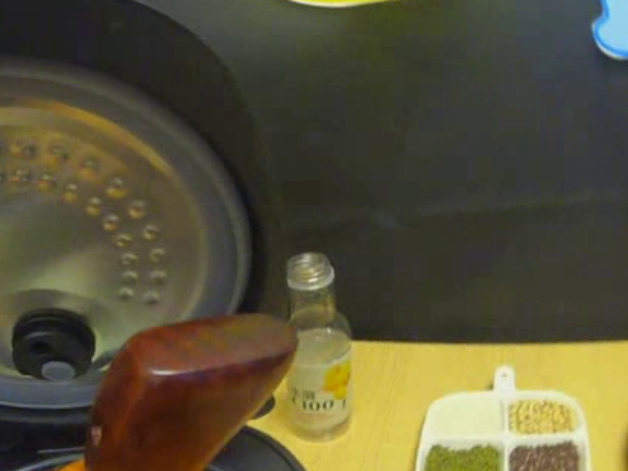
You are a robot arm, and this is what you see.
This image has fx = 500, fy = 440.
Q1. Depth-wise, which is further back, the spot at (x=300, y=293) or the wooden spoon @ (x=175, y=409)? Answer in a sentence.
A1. Given the spot at (x=300, y=293) and the wooden spoon @ (x=175, y=409), the farther one from the lens is the spot at (x=300, y=293).

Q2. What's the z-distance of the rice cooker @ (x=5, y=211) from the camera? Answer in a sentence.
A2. The range from the camera to the rice cooker @ (x=5, y=211) is 0.149 meters.

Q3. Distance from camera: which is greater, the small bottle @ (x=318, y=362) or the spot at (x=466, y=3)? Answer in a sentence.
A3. Comparing the spot at (x=466, y=3) and the small bottle @ (x=318, y=362), the more distant object is the spot at (x=466, y=3).

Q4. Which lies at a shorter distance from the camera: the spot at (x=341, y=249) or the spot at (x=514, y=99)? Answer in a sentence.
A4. For the spot at (x=341, y=249) versus the spot at (x=514, y=99), closer to the camera is the spot at (x=514, y=99).

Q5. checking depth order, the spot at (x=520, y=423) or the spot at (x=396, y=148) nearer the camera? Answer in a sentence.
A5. Depth-wise, of the spot at (x=520, y=423) and the spot at (x=396, y=148), the nearer is the spot at (x=520, y=423).

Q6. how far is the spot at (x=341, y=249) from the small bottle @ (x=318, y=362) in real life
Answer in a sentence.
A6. The distance from the small bottle @ (x=318, y=362) to the spot at (x=341, y=249) is 0.230 meters.

